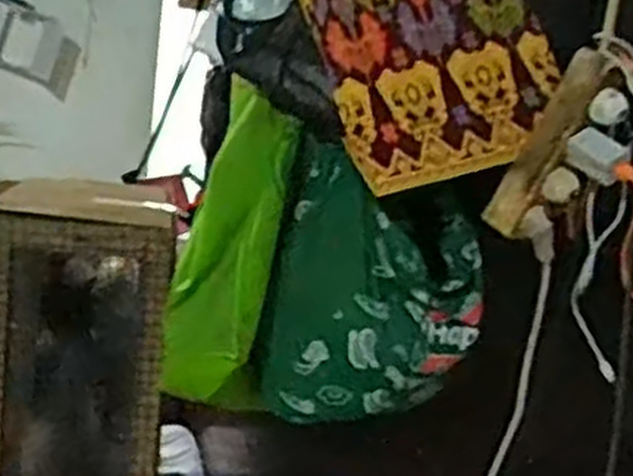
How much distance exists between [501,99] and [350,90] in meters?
0.17

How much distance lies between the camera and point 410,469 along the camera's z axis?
1355 mm

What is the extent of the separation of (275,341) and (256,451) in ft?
1.35

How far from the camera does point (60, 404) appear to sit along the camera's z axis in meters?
1.52

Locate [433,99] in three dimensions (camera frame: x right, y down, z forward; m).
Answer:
(0.129, -0.153, 1.091)

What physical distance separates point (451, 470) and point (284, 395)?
269 millimetres

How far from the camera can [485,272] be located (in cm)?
112.8

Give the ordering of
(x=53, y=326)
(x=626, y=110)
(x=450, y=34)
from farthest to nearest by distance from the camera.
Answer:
(x=53, y=326) → (x=450, y=34) → (x=626, y=110)

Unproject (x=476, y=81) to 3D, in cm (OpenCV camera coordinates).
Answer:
(17.7, -17.4, 110.4)

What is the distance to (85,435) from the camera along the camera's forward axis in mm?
1543

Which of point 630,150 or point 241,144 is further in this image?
point 241,144

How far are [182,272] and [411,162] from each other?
1.038ft

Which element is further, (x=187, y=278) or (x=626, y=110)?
(x=187, y=278)

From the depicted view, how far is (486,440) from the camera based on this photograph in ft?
4.06

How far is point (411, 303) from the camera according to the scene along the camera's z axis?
3.652ft

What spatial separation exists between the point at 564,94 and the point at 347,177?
260 millimetres

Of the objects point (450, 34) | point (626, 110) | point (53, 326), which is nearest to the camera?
point (626, 110)

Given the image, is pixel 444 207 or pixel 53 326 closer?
pixel 444 207

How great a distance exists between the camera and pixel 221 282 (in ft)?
3.65

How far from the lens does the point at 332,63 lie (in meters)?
1.09

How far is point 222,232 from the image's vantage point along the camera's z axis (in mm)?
1147

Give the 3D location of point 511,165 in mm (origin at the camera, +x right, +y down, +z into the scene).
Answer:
(202, -75, 1028)

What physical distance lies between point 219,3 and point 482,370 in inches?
21.63
